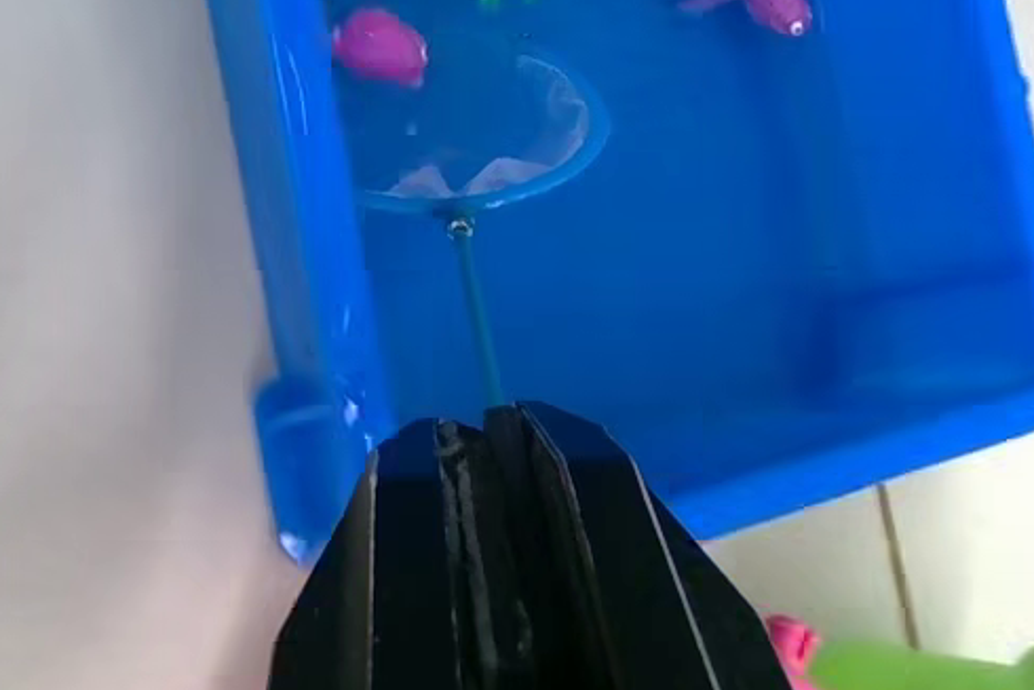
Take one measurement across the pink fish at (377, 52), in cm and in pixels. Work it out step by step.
True size ≈ 1.7 cm
Edges: (369, 79), (391, 13)
Size in the image = √((391 - 369)² + (79 - 13)²) = 70 px
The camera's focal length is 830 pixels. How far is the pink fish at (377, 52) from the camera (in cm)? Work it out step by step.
Distance from the camera = focal length · true size / size in the image = 830 · 1.7 / 70 = 20.2 cm
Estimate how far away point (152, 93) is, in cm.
19.3
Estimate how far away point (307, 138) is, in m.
0.148
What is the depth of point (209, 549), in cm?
18.5
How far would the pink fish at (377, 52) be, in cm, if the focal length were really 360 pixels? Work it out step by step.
Distance from the camera = focal length · true size / size in the image = 360 · 1.7 / 70 = 8.7 cm
